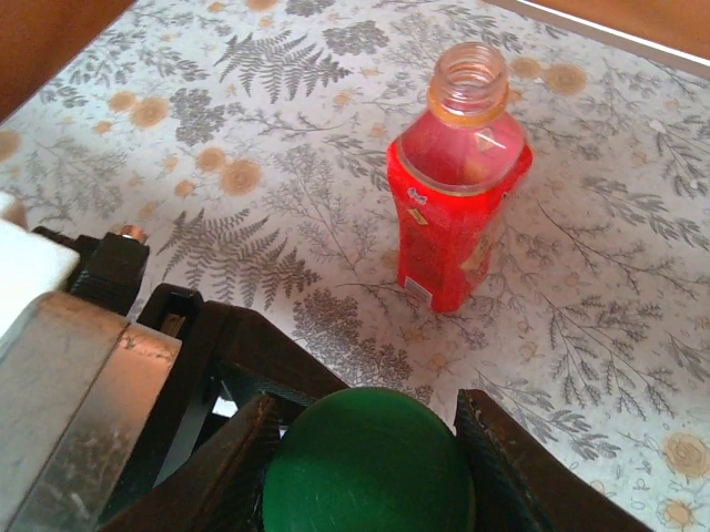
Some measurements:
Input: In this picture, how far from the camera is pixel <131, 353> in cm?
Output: 6.8 centimetres
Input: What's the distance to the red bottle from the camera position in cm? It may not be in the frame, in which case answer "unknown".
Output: 19.1 centimetres
